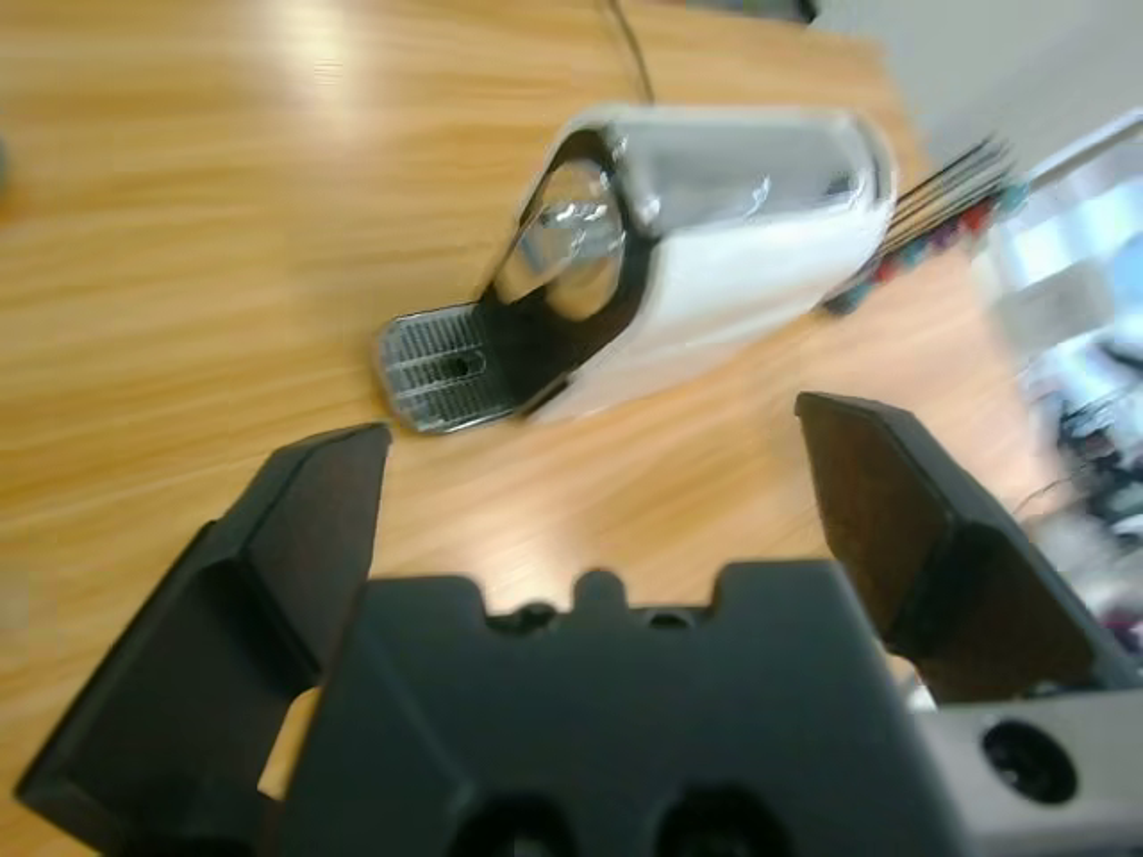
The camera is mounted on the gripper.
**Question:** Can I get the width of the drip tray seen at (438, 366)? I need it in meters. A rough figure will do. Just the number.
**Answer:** 0.08

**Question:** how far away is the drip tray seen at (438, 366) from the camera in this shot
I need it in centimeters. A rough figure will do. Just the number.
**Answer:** 36

